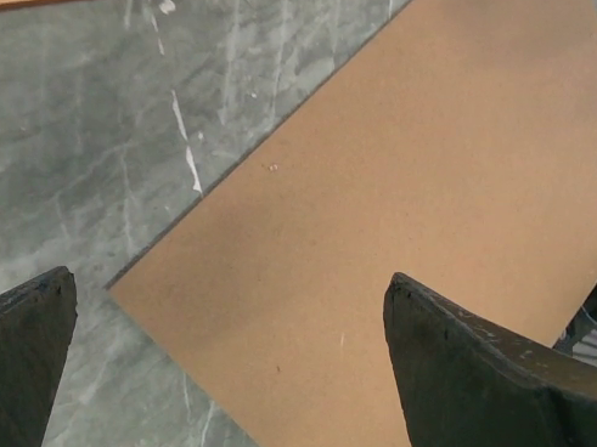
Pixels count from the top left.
> Is pixel <15, 363> nearer the camera than pixel <286, 318>, or is it the reverse?
pixel <15, 363>
> Can you tell how far pixel <366, 1> is from the camera, in metres? Digits only.
0.302
> how far away is pixel <519, 169> from the camera in this shot
In metres, please. Digits only.
0.417
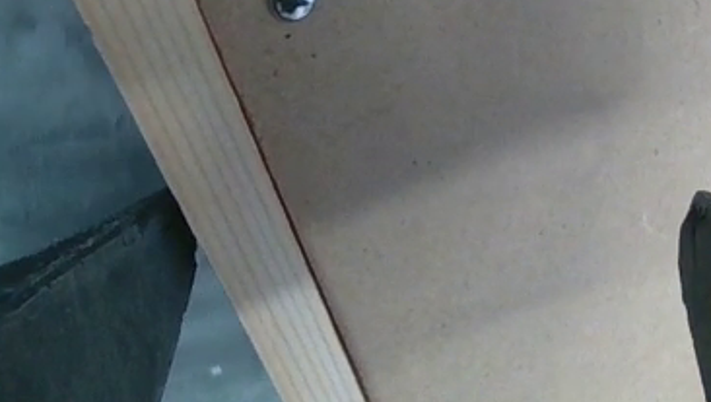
> Is pixel <537, 391> nearer the camera than pixel <84, 35>, or is it the reverse?
pixel <84, 35>
> Can you tell how far pixel <103, 358> is from the camera, in metres? Digits only.
0.119
> how far away is pixel <138, 96> from the camera in this shot
In metres, please. Digits only.
0.133
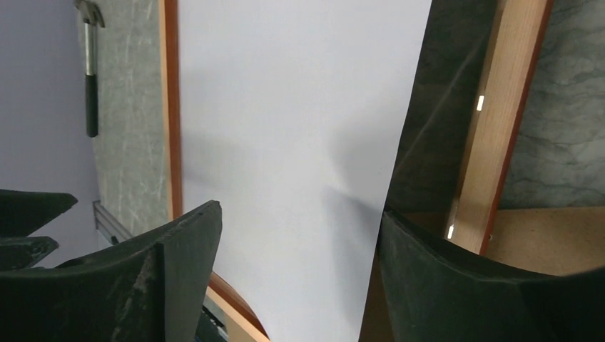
> Is pixel <34, 127> nearer the camera than pixel <578, 239>, or is it the reverse?
pixel <578, 239>
> Can you tell how far pixel <508, 46> is from the camera, in metres? Digits only.
0.127
> how far away is pixel <332, 121> from the camera in this shot
In metres, please. Digits only.
0.212
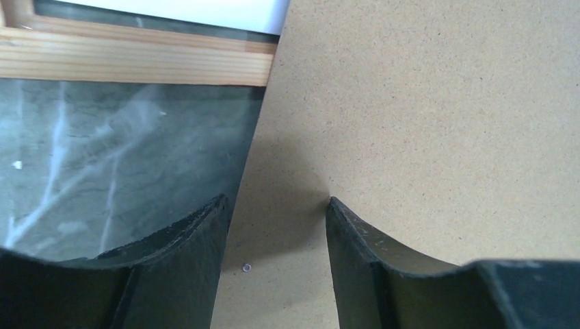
> Is pixel <279, 14> nearer the camera than pixel <574, 172>, or is it the reverse?
pixel <279, 14>
> Can you tell how far pixel <148, 29> is from the camera, in metres? Digits only.
0.115
> how far away is pixel <53, 185> from the camera in this shot
In metres, please. Digits only.
0.109
